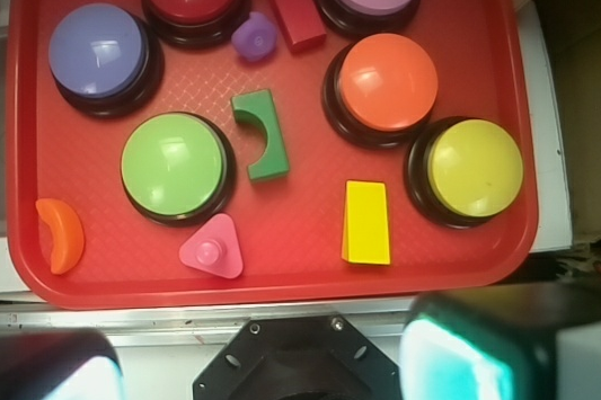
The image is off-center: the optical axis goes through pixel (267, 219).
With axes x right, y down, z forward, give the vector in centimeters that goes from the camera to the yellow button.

14.4, -3.7, 25.5

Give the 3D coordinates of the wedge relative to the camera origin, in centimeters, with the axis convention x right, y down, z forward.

7.2, 0.2, 27.3

